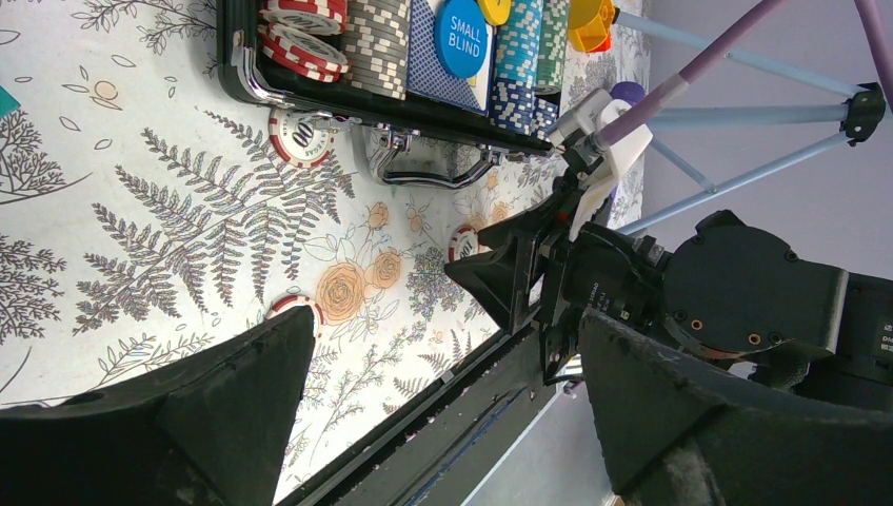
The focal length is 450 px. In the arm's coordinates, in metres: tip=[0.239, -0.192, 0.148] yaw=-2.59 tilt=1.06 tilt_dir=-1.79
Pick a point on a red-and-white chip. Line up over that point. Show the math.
Red-and-white chip: pixel (463, 241)
Spot straight below the gripper: (233, 260)
Gap right in the picture ≈ 0.202 m
Gap up in the picture ≈ -0.016 m (measured parallel to the ground, though from here the point appears above the landing spot)
Picture right, in the arm's axes = (cos(yaw), sin(yaw)) = (cos(-2.59), sin(-2.59)) = (-0.852, -0.524)
Picture up, in the arm's axes = (-sin(yaw), cos(yaw)) = (0.524, -0.852)
Move = gap right · picture right + gap up · picture up = 0.202 · (-0.852, -0.524) + (-0.016) · (0.524, -0.852) = (-0.180, -0.092) m
Goal = tip + move = (0.239, -0.192) + (-0.180, -0.092) = (0.059, -0.284) m
Length of the move = √((-0.180)² + (-0.092)²) = 0.202 m
Lined up to begin with (within 0.02 m)? 0.202 ≥ 0.02, so no
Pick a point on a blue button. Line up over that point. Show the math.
Blue button: pixel (460, 25)
Spot straight below the gripper: (233, 260)
Gap right in the picture ≈ 0.142 m
Gap up in the picture ≈ 0.138 m
Picture right, in the arm's axes = (cos(yaw), sin(yaw)) = (cos(-2.59), sin(-2.59)) = (-0.852, -0.524)
Picture up, in the arm's axes = (-sin(yaw), cos(yaw)) = (0.524, -0.852)
Move = gap right · picture right + gap up · picture up = 0.142 · (-0.852, -0.524) + 0.138 · (0.524, -0.852) = (-0.049, -0.192) m
Goal = tip + move = (0.239, -0.192) + (-0.049, -0.192) = (0.190, -0.384) m
Length of the move = √((-0.049)² + (-0.192)²) = 0.198 m
Lined up to begin with (within 0.02 m)? 0.198 ≥ 0.02, so no
